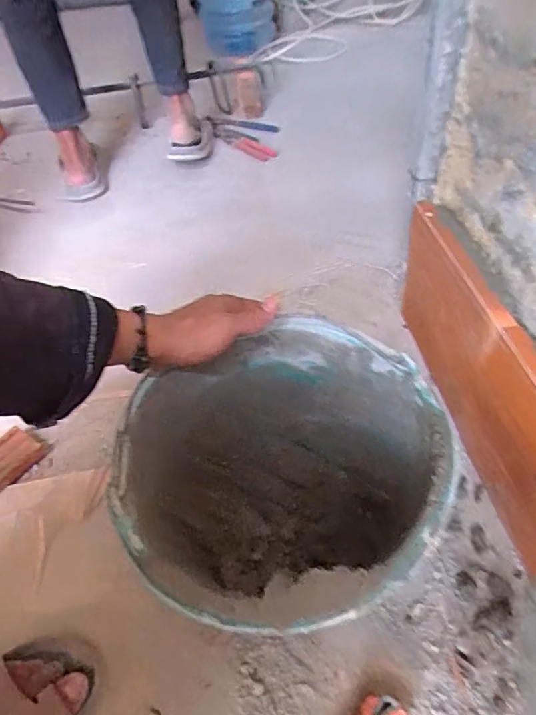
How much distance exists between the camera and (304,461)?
51.8cm

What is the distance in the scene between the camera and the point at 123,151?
4.033 feet

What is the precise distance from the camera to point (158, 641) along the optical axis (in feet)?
1.46

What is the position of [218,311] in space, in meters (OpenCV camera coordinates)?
(-0.044, -0.040, 0.421)

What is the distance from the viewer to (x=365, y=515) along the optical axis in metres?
0.50

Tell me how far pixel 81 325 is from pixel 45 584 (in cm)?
31.0

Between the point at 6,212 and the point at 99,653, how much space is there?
99.8 centimetres

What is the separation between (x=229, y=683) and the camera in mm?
416

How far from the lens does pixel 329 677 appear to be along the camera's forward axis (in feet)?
1.35

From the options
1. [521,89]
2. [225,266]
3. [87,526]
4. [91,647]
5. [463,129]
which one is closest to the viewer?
[521,89]

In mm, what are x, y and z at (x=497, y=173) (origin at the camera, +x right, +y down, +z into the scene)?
(217, -175, 455)

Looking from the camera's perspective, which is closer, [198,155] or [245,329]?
[245,329]

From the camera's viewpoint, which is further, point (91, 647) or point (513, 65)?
point (91, 647)

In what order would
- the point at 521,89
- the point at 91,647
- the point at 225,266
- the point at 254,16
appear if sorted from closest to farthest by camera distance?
the point at 521,89
the point at 91,647
the point at 225,266
the point at 254,16

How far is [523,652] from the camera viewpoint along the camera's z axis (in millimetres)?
233

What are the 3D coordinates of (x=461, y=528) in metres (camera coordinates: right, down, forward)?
(0.198, 0.176, 0.492)

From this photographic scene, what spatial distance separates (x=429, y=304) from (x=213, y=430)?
11.62 inches

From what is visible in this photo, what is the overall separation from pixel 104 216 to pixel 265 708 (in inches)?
37.95

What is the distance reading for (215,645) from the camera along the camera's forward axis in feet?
1.44

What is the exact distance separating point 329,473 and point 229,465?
10.8cm

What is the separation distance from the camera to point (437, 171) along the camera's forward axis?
56.6 centimetres

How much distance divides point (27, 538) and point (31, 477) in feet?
0.28

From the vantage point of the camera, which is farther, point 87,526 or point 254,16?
point 254,16
